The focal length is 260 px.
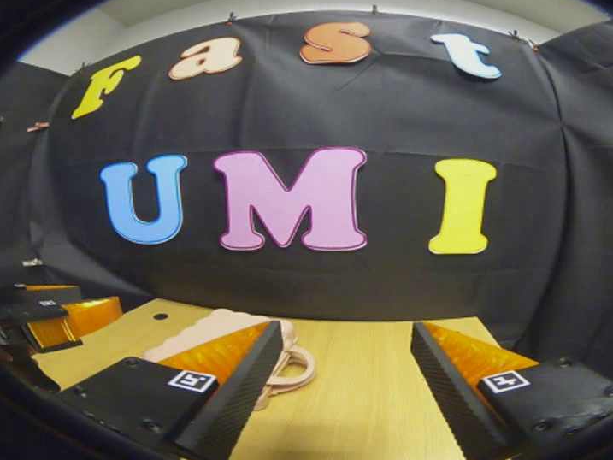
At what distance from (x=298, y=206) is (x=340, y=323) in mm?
409

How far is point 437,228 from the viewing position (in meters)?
0.575

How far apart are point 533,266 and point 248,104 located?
980 millimetres

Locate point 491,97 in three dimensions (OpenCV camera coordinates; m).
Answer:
(0.487, -0.437, 0.470)

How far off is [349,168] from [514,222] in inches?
19.19

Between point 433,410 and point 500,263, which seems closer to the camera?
point 433,410

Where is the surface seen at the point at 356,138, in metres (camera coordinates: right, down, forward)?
(0.110, -0.244, 0.559)

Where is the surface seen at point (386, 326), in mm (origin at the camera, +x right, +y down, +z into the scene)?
(228, 322, 691)

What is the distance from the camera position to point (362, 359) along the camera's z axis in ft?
1.785

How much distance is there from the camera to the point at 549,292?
0.527 m

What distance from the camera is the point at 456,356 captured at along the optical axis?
0.284ft

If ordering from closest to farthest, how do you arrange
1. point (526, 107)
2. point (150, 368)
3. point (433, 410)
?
point (150, 368) < point (433, 410) < point (526, 107)

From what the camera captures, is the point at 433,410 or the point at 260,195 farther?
the point at 260,195

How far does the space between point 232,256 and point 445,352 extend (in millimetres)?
646

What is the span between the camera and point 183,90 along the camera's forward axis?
588 mm

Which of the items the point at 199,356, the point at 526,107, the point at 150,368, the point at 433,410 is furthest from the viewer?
the point at 526,107

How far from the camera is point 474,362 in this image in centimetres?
7.7

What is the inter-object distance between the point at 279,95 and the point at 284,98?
0.018 m

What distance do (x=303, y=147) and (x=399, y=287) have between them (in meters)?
0.466

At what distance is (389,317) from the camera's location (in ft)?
2.158

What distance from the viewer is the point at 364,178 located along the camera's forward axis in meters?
0.571

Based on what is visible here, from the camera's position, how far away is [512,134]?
1.580 ft

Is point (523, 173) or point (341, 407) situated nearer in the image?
point (341, 407)
